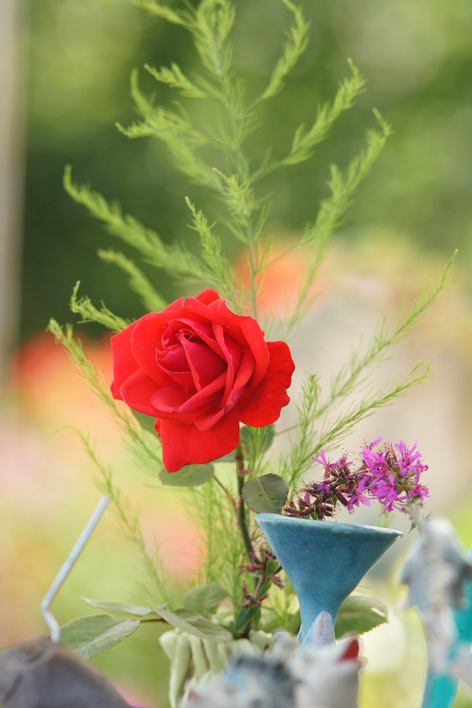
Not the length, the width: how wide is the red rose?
A grasp on the red rose requires a jaw opening of about 7.6 cm.
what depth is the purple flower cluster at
The purple flower cluster lies at roughly 35.1 cm from the camera.
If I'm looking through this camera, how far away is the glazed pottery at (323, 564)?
The distance between the lens and the glazed pottery at (323, 564) is 34.8 cm.
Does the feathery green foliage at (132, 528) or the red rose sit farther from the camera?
Between the feathery green foliage at (132, 528) and the red rose, the more distant from the lens is the feathery green foliage.
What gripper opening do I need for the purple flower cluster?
The physical width of the purple flower cluster comes out to 2.6 cm.
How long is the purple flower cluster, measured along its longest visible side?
Taking its longest dimension, the purple flower cluster measures about 5.8 cm.
